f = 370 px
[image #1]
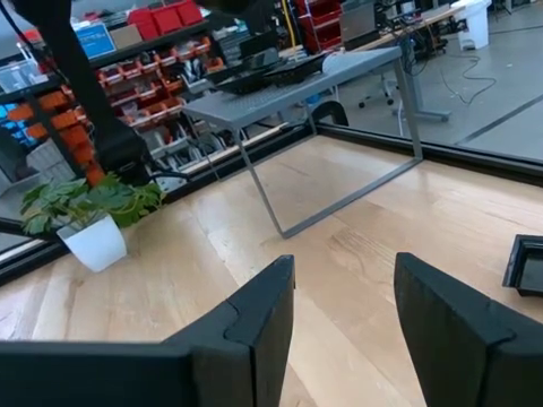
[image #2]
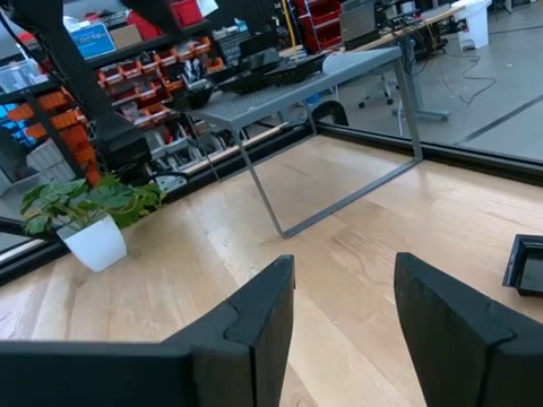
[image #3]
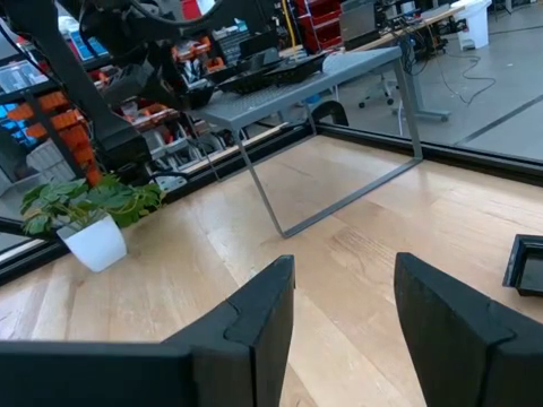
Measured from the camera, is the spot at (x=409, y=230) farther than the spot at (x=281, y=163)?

no

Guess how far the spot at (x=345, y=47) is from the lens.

2336 mm

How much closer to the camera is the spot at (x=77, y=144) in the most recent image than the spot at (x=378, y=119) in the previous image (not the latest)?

769 mm

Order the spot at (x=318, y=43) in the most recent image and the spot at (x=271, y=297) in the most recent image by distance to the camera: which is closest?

the spot at (x=271, y=297) in the most recent image

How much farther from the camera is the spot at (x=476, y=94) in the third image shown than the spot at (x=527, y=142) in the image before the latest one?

892 mm

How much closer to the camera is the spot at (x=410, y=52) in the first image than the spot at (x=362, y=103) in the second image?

849 mm

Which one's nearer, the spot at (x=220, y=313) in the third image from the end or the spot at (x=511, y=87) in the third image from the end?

the spot at (x=220, y=313) in the third image from the end

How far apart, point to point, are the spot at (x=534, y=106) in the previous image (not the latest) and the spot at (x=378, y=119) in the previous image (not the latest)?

1177 mm

